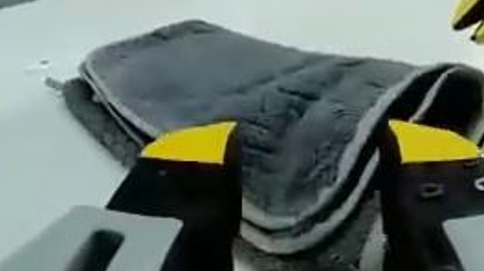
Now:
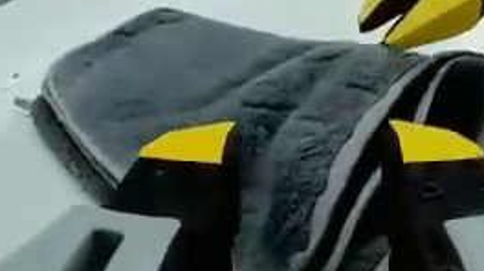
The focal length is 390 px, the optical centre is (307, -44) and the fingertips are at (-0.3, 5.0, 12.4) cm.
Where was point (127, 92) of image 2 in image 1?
[168, 79]
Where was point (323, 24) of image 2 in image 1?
[344, 46]
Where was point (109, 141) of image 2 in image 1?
[151, 114]
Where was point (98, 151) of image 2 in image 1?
[138, 120]
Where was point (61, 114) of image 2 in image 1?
[100, 91]
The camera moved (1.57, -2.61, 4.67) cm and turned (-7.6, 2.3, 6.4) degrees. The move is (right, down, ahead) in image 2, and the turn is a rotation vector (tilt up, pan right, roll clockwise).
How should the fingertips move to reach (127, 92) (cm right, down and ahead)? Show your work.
Match in image 1: (168, 79)
Lens distortion: too large to triangulate
Estimated depth ~ 24.5 cm
Right of the camera ~ -12.9 cm
Down from the camera ~ 9.7 cm
From the fingertips = (right, down, depth) - fingertips = (-12.9, 9.7, 24.5) - (-0.3, 5.0, 12.4) = (-12.6, 4.7, 12.1) cm
If I closed now, would that point be between the fingertips? no
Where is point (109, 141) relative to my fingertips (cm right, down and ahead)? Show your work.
Match in image 1: (151, 114)
Lens distortion: too large to triangulate
Estimated depth ~ 19.1 cm
Right of the camera ~ -11.8 cm
Down from the camera ~ 11.1 cm
From the fingertips = (right, down, depth) - fingertips = (-11.8, 11.1, 19.1) - (-0.3, 5.0, 12.4) = (-11.5, 6.1, 6.7) cm
If I closed now, would that point be between the fingertips? no
